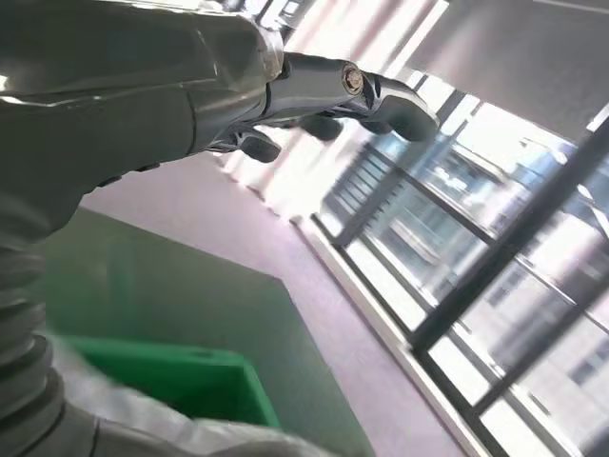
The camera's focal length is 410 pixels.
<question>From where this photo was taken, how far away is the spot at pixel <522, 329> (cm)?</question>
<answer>215.4</answer>
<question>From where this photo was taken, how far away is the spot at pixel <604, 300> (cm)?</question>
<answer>196.8</answer>
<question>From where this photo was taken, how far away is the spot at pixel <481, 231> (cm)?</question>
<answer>238.7</answer>
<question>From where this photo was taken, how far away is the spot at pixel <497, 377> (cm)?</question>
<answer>215.0</answer>
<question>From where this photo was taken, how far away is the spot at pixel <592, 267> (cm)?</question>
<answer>203.5</answer>
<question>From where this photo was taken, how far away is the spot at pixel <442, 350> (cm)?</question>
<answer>234.0</answer>
